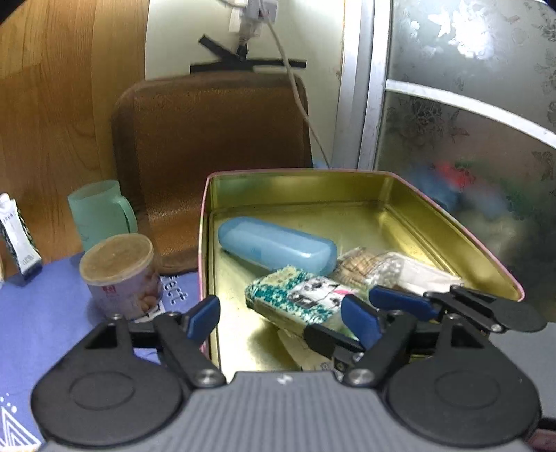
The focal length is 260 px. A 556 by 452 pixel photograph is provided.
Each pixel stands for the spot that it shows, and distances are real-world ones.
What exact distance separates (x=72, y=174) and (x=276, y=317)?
0.388 meters

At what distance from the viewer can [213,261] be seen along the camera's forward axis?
0.936ft

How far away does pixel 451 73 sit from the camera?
33.1 cm

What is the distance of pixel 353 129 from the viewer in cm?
54.8

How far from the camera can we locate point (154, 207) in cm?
37.9

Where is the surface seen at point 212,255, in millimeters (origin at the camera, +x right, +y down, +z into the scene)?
(-83, 19, 293)

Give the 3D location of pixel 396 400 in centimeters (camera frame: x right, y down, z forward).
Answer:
(2.7, 3.8, 4.9)

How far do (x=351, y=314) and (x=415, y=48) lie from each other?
53.6 centimetres

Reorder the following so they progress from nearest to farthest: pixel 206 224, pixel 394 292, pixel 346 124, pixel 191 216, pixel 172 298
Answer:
pixel 394 292
pixel 172 298
pixel 206 224
pixel 191 216
pixel 346 124

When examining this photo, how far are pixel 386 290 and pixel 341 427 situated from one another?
14.6 cm

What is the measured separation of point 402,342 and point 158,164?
1.294ft

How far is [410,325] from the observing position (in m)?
0.086

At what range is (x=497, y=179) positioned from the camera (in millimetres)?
336

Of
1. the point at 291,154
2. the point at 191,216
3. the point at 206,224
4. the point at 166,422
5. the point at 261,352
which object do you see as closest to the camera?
the point at 166,422

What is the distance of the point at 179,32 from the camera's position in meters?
0.284

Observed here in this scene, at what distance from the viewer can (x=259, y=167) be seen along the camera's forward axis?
46.1cm

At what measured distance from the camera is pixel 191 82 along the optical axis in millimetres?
331

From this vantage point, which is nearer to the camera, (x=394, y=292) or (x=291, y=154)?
(x=394, y=292)

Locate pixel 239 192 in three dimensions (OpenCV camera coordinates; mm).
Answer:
(-66, -68, 370)

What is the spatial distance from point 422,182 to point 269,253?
15.69 inches

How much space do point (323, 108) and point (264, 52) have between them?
0.190 metres

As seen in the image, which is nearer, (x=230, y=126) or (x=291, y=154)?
(x=230, y=126)
